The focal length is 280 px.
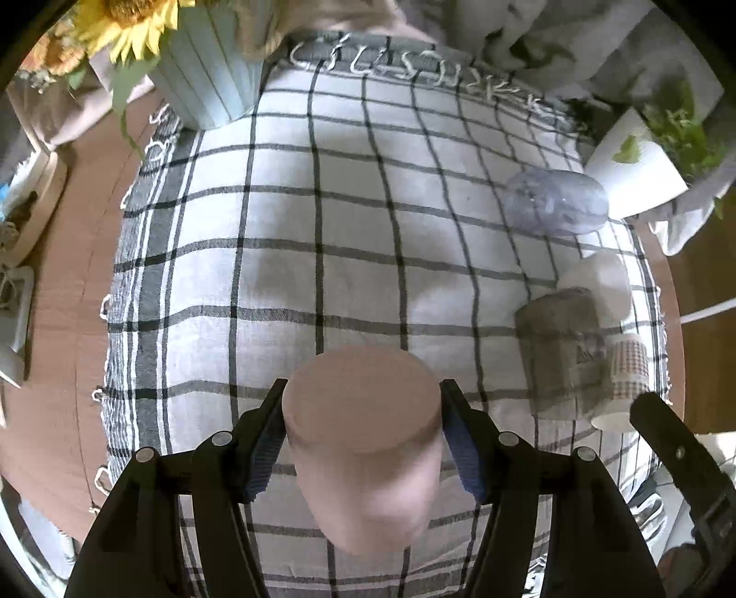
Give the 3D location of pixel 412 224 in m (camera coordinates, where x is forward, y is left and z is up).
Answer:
(0.222, -0.040, 0.072)

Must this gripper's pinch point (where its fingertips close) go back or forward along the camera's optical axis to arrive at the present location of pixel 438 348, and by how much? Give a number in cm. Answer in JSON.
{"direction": "forward", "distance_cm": 7.2}

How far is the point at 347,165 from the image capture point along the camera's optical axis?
0.23 meters

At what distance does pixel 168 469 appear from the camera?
0.194 ft

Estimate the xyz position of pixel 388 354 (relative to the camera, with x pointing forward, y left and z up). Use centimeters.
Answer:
(11.7, -1.0, -1.8)

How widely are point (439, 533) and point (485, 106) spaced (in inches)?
19.11

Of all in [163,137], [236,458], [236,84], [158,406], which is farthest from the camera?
[163,137]

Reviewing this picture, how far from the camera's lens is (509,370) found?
20.7 cm

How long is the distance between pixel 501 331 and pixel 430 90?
31.1cm

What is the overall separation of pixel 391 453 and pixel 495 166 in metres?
0.30

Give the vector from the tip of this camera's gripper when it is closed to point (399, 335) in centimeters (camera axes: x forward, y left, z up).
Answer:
(6.9, -2.5, 1.8)

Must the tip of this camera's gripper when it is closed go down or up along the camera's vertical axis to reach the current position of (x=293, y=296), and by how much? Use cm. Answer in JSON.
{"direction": "up", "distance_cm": 4.6}

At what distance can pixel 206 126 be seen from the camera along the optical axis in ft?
0.70

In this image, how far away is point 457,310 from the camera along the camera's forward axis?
0.693 feet

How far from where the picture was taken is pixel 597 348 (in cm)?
16.3

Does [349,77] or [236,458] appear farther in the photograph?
[349,77]

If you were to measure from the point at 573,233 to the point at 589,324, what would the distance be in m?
0.11

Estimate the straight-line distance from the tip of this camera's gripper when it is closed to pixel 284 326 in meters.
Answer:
0.08

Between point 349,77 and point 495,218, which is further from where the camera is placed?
point 349,77

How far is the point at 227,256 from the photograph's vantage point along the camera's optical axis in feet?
0.63

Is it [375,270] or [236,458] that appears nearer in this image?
[236,458]

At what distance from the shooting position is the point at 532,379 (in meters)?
0.20

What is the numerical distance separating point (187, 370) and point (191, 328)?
0.03 metres

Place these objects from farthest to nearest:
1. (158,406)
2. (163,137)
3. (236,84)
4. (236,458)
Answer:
(163,137)
(236,84)
(158,406)
(236,458)

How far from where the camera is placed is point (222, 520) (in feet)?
0.14

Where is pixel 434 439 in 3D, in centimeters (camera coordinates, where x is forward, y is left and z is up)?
(9.1, -2.5, -4.5)

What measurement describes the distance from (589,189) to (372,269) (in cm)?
23.2
